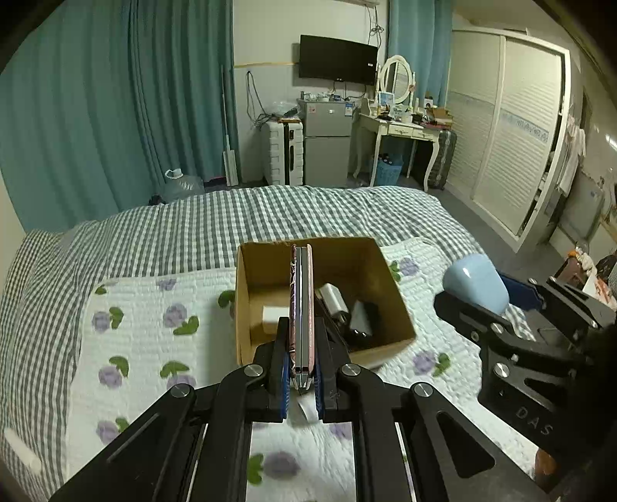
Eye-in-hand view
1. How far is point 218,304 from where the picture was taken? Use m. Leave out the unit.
0.390
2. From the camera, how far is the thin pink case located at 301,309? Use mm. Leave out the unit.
102
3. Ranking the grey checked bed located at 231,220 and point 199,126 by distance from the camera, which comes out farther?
point 199,126
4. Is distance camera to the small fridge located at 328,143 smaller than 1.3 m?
nope
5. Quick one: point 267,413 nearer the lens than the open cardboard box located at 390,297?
yep
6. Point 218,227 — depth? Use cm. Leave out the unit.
49.8
